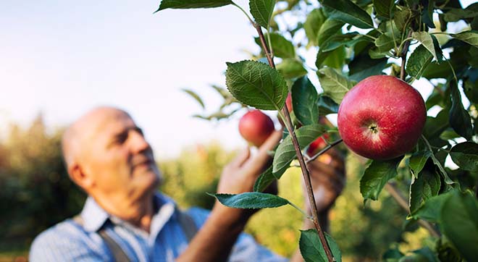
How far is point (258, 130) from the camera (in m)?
0.90
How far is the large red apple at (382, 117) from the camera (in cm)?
42.9
